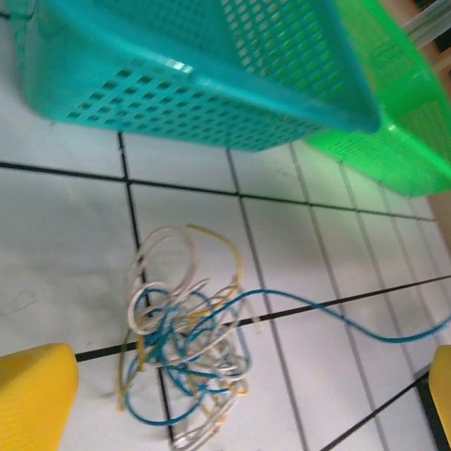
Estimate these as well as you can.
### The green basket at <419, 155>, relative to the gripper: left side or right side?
Right

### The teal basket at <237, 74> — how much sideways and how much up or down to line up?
Left 0.3 in, then up 2.4 in

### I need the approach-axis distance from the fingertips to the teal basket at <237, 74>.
4.4 in

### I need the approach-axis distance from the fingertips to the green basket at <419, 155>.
12.9 in

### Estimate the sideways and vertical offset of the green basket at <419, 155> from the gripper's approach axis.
Right 7.3 in, then down 1.4 in

